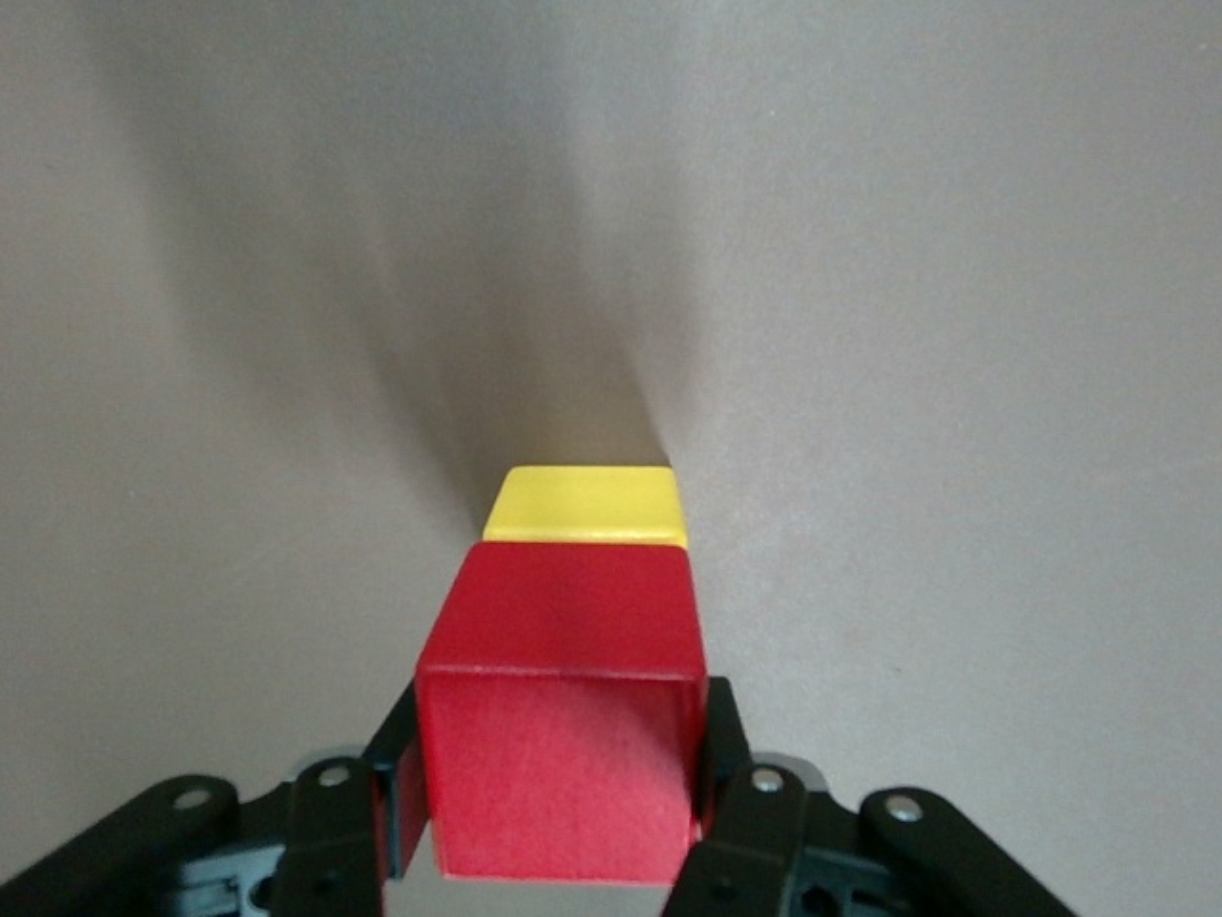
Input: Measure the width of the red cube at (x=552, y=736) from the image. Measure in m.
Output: Roughly 0.048 m.
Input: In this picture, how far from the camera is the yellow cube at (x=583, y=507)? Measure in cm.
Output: Roughly 18.8 cm.
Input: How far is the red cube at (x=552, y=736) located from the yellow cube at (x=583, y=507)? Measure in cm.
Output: Roughly 7.3 cm.
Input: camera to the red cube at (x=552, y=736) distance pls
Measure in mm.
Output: Roughly 123 mm.
